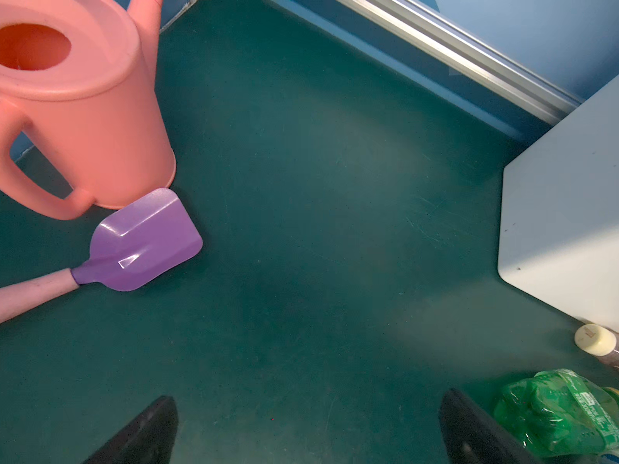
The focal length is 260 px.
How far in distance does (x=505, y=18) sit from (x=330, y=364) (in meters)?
0.45

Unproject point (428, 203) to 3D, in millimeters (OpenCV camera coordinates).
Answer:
(153, -33, 341)

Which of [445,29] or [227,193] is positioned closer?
[227,193]

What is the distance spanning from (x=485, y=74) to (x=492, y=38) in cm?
4.9

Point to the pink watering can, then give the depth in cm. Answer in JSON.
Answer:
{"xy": [60, 105], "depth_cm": 14.9}

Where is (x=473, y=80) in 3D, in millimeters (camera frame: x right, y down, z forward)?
(246, -211, 409)

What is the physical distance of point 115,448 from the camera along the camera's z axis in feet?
0.21

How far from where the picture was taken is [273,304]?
0.24 meters

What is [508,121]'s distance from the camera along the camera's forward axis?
430 mm

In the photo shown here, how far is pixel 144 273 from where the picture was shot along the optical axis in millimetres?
213

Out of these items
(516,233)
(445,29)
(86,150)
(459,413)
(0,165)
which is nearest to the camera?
(459,413)

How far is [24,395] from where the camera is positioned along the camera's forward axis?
0.574 feet

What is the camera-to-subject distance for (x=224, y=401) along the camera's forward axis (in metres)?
0.20

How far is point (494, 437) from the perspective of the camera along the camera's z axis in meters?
0.07

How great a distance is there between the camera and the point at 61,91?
14.5 centimetres

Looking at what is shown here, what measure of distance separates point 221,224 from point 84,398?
0.16 m

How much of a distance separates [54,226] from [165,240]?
0.10 meters

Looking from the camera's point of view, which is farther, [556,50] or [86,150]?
[556,50]
